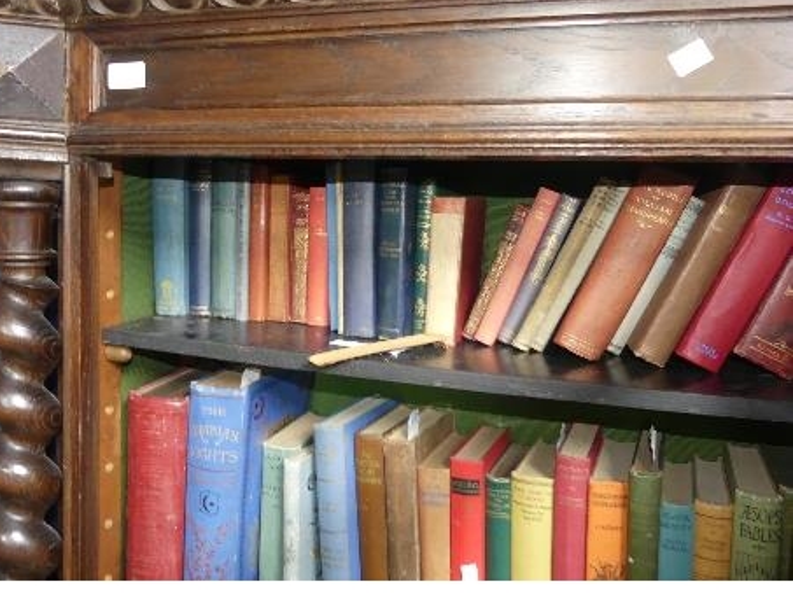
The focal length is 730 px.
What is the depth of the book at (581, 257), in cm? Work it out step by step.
Endpoints: (622, 184), (535, 351)
Real span ≈ 24.6 cm
Span in pixels = sqrt((622 - 535)^2 + (351 - 184)^2) = 188 px
Depth = focal length * real span / span in pixels = 730 * 24.6 / 188 = 95.5 cm
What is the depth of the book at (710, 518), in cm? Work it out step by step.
Endpoints: (713, 460), (712, 580)
Real span ≈ 14.3 cm
Span in pixels = sqrt((713 - 712)^2 + (580 - 460)^2) = 120 px
Depth = focal length * real span / span in pixels = 730 * 14.3 / 120 = 87.0 cm
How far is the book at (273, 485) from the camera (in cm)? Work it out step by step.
Endpoints: (303, 414), (262, 580)
Real span ≈ 24.8 cm
Span in pixels = sqrt((303 - 262)^2 + (580 - 414)^2) = 171 px
Depth = focal length * real span / span in pixels = 730 * 24.8 / 171 = 105.9 cm
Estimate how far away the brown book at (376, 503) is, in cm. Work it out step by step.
Endpoints: (391, 410), (369, 580)
Real span ≈ 23.6 cm
Span in pixels = sqrt((391 - 369)^2 + (580 - 410)^2) = 171 px
Depth = focal length * real span / span in pixels = 730 * 23.6 / 171 = 100.7 cm
